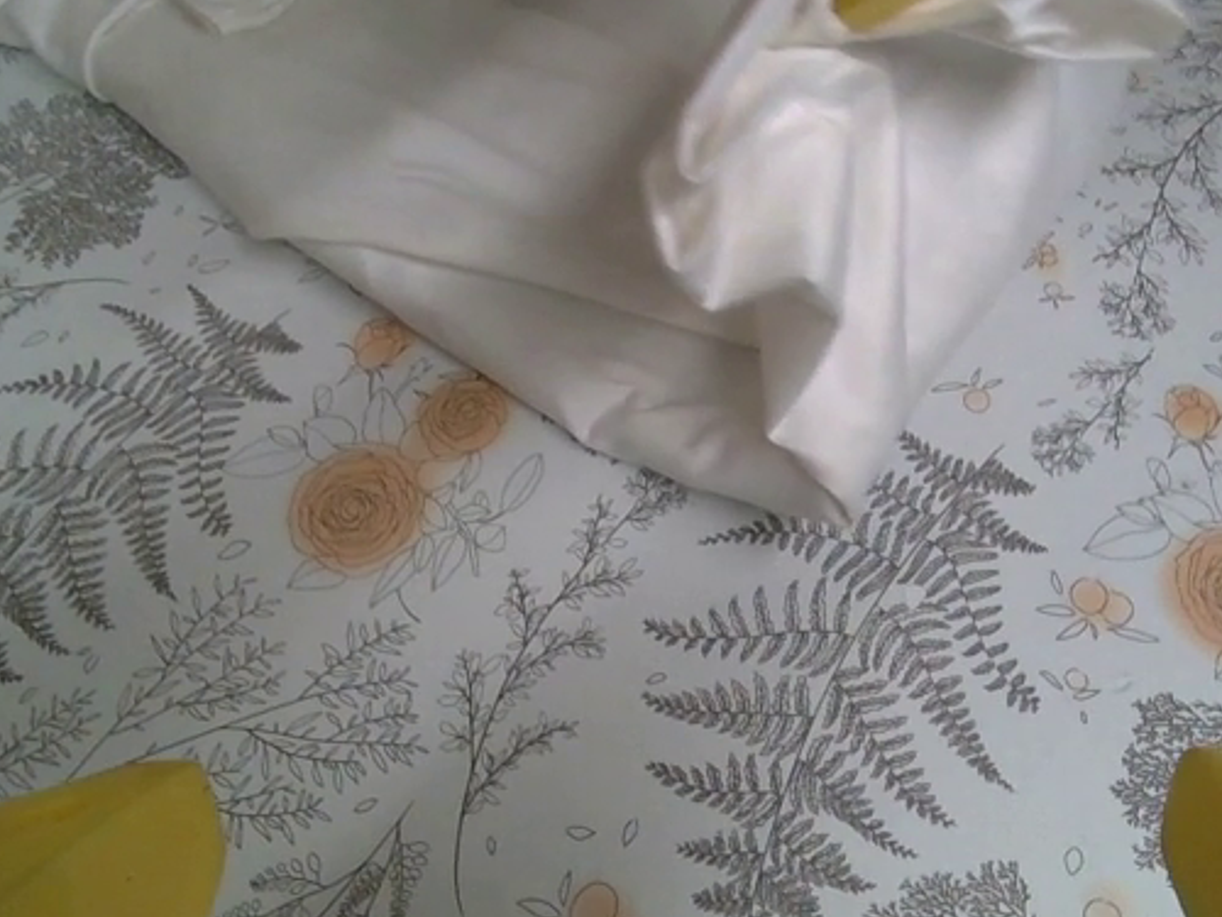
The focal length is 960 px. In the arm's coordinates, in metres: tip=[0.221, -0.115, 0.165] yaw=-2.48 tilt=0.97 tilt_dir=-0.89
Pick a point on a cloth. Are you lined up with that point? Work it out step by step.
Cloth: at (709, 218)
Going straight down, the gripper lands at: (705, 913)
Gap right in the image ≈ 0.005 m
Gap up in the image ≈ 0.118 m
Image right, in the arm's axes = (cos(yaw), sin(yaw)) = (cos(-2.48), sin(-2.48)) = (-0.789, -0.614)
Image up, in the arm's axes = (-sin(yaw), cos(yaw)) = (0.614, -0.789)
Move = gap right × image right + gap up × image up = 0.005 × (-0.789, -0.614) + 0.118 × (0.614, -0.789) = (0.069, -0.096) m
New position = tip + move = (0.221, -0.115) + (0.069, -0.096) = (0.290, -0.211) m
Length of the move = √(0.069² + (-0.096)²) = 0.118 m
Lined up (within 0.02 m)? 0.118 ≥ 0.02, so no
